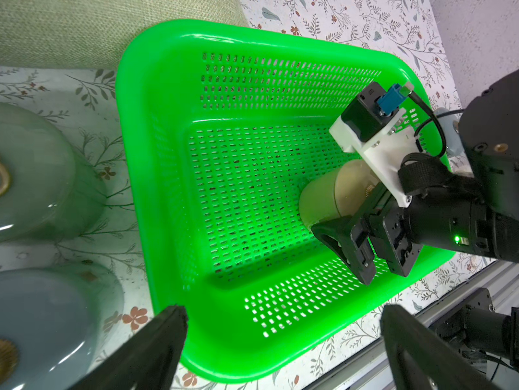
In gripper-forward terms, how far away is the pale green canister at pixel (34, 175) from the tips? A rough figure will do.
Approx. 0.06 metres.
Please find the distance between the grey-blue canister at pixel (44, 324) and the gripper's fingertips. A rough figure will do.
0.14 metres.
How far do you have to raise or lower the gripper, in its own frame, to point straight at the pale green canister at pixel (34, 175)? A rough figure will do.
I'd say 0.04 metres up.
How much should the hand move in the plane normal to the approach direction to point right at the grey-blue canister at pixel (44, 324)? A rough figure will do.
Go 0.14 metres left and 0.03 metres down.
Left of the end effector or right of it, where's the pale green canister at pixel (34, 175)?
The answer is left.
